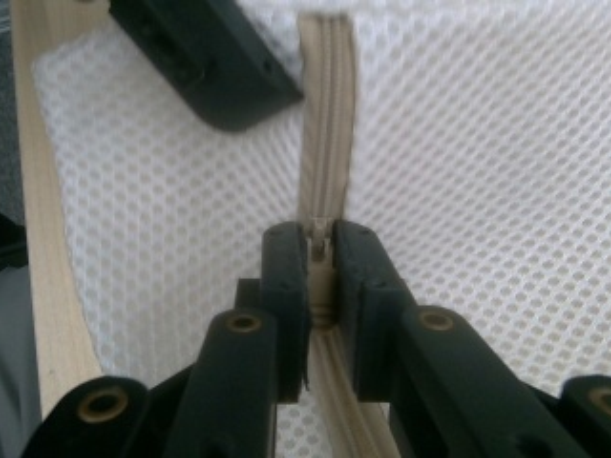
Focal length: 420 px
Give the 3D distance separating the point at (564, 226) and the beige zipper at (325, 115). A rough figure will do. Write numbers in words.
seven centimetres

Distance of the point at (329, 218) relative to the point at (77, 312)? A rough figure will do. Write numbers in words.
nine centimetres

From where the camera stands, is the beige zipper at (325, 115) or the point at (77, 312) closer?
the beige zipper at (325, 115)

